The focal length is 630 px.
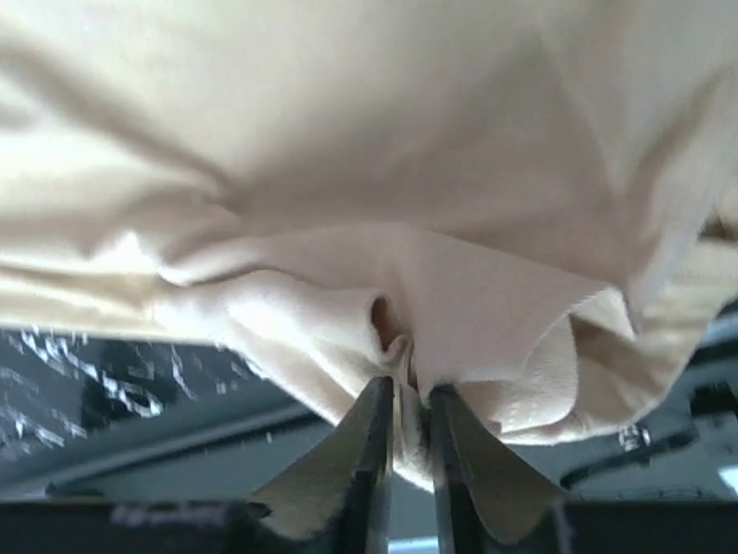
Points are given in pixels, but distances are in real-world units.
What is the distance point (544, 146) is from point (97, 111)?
16.2 cm

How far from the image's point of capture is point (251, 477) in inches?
16.32

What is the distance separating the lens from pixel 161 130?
0.790 ft

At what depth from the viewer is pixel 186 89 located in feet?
0.744

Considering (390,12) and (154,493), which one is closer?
(390,12)

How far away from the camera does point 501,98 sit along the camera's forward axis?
0.199 meters

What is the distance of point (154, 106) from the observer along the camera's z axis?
0.771ft

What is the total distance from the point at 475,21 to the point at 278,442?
274mm

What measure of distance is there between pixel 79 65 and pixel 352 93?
0.098 meters

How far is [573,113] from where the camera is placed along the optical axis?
7.63 inches

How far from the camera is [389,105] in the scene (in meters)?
0.209

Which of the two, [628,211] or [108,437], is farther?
[108,437]

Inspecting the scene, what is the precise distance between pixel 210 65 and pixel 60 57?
0.056 metres

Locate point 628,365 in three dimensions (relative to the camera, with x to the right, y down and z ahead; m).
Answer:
(0.103, 0.035, 0.241)

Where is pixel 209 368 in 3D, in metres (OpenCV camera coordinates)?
(-0.087, 0.051, 0.351)

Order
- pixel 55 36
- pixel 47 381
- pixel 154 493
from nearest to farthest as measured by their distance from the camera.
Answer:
1. pixel 55 36
2. pixel 47 381
3. pixel 154 493

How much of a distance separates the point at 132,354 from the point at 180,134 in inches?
6.68

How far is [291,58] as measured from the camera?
20.7 centimetres

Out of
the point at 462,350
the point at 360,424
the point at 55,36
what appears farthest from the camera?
the point at 55,36

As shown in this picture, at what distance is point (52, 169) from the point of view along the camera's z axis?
0.265 meters

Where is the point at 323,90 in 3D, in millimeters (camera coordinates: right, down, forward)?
(-15, -61, 212)

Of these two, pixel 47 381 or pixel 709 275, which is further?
pixel 47 381

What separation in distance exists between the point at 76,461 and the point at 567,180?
440 millimetres
